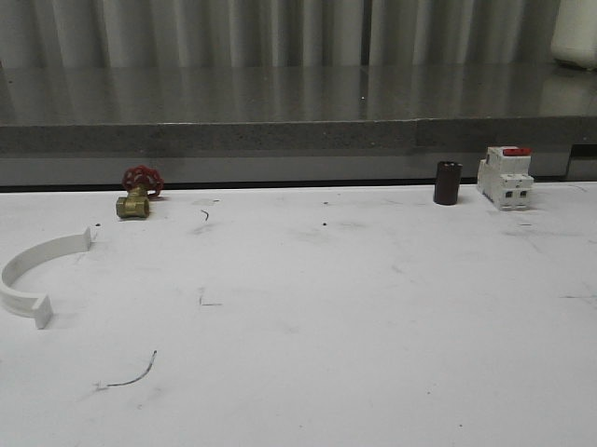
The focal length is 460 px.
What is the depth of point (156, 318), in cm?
38.6
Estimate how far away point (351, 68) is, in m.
1.208
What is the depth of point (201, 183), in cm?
66.5
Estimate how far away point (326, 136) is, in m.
0.623
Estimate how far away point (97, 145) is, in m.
0.629
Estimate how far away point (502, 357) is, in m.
0.338
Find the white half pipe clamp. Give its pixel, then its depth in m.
(40, 309), 0.372 m
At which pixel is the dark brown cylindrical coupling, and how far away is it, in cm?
(447, 183), 57.8 cm
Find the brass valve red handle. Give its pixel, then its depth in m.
(140, 180), 0.600 m
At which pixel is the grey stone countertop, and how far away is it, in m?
(47, 111), 1.292 m
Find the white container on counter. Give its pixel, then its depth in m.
(575, 35), 1.012 m
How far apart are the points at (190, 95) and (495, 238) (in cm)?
96.6
